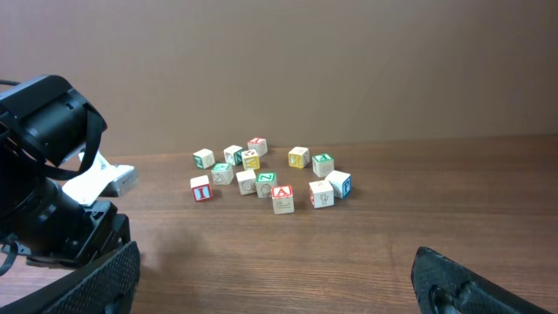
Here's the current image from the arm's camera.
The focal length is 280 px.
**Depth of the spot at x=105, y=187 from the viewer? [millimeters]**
About 324 mm.

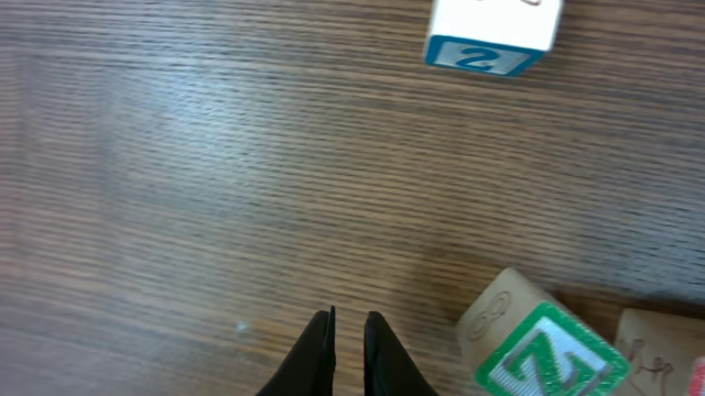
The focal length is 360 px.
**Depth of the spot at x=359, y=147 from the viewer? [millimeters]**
About 125 mm.

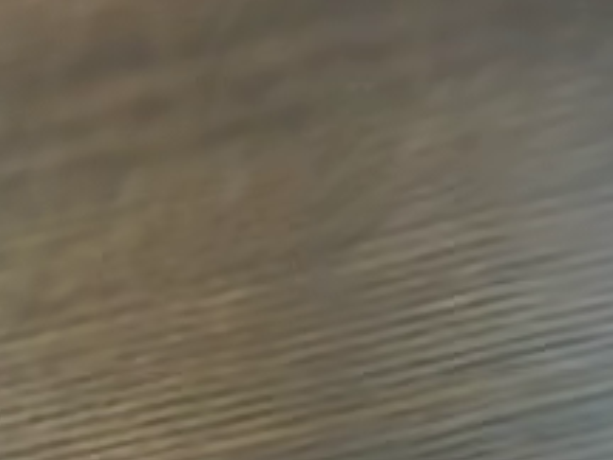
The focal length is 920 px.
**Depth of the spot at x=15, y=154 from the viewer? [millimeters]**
About 119 mm.

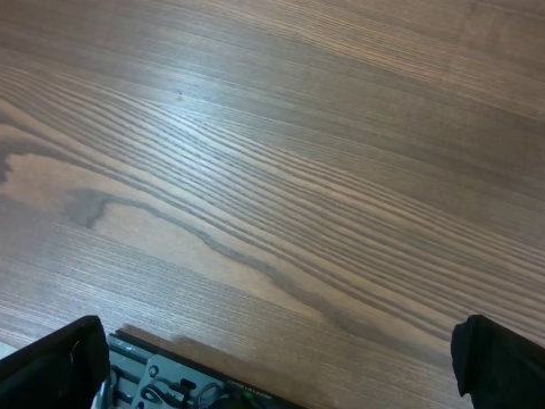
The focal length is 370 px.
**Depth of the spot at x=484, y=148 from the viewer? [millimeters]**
About 367 mm.

